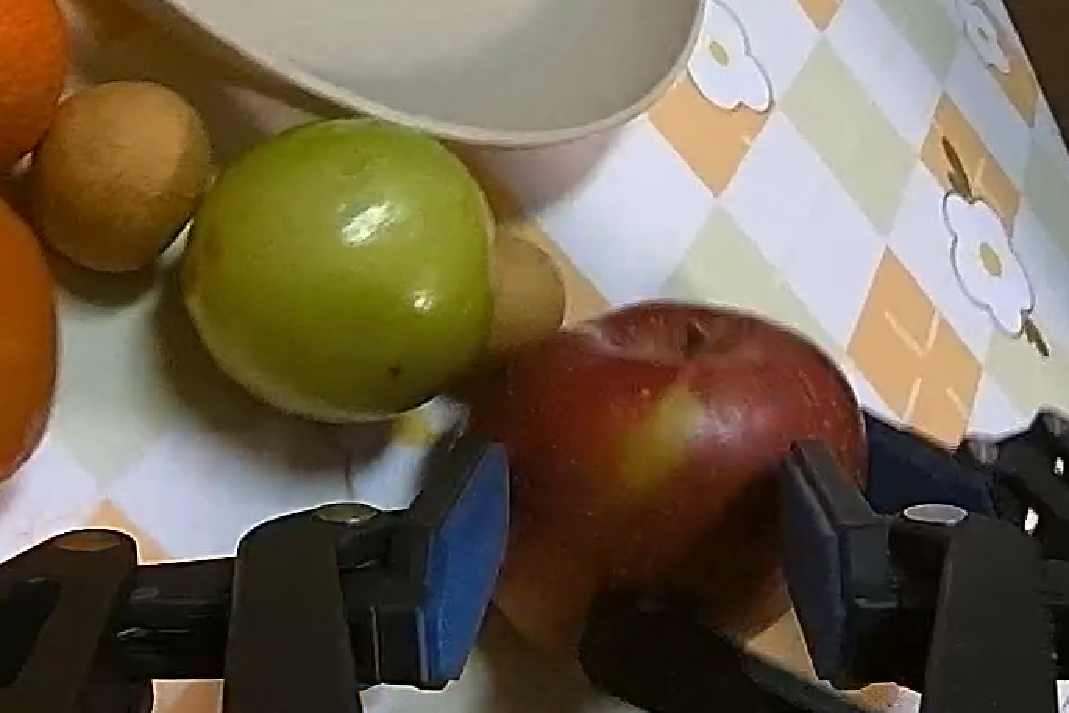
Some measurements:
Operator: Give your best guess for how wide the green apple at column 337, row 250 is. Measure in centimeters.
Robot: I'd put it at 4.5 cm.
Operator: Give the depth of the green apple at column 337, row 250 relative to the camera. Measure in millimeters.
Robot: Somewhere near 153 mm.
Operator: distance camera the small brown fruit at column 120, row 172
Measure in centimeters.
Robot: Its depth is about 15.2 cm.
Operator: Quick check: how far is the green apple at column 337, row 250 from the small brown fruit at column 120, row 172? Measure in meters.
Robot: Around 0.033 m, point to point.
